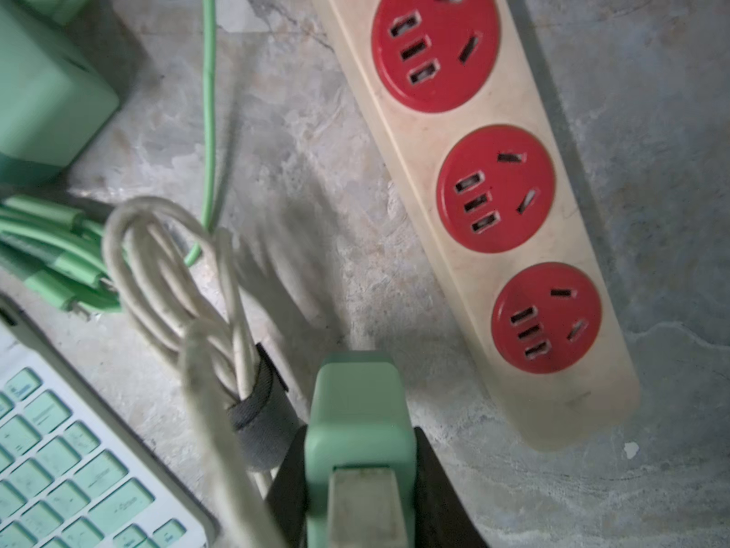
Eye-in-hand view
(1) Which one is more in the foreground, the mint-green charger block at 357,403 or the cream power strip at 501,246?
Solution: the mint-green charger block
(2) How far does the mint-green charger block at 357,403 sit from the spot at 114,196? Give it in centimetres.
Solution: around 12.1 cm
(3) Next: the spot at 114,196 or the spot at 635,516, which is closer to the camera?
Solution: the spot at 114,196
